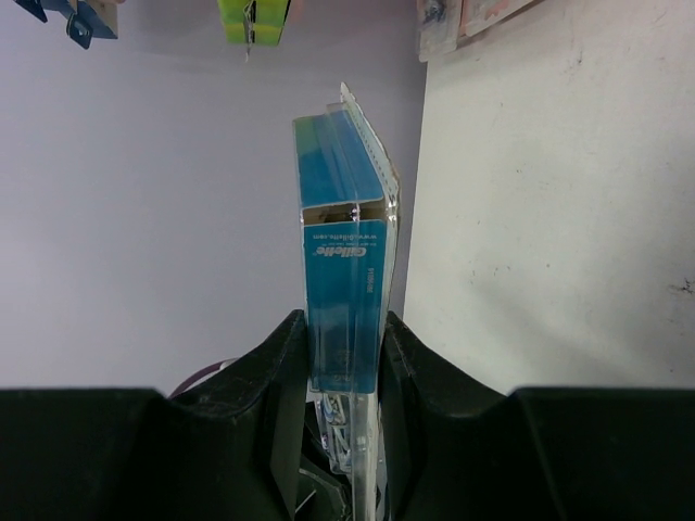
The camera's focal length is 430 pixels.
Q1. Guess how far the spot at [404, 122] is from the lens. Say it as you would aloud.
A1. sixty-one centimetres

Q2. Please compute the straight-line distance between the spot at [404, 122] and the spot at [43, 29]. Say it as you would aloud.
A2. forty-six centimetres

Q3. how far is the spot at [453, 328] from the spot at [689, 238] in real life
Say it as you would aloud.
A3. twenty-eight centimetres

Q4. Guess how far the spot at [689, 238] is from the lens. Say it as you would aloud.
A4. twenty-two centimetres

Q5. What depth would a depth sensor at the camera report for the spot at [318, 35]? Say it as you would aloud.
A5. fifty-six centimetres

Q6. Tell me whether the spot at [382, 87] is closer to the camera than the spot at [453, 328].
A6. no

